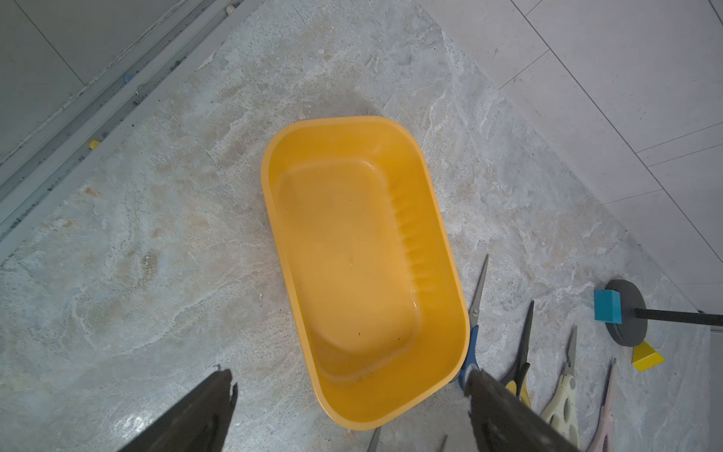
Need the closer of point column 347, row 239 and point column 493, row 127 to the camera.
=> Point column 347, row 239
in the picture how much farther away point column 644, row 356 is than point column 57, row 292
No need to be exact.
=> 27 cm
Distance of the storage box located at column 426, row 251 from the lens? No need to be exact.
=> 27 cm
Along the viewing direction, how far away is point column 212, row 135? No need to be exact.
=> 24 cm
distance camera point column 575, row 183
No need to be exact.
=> 46 cm
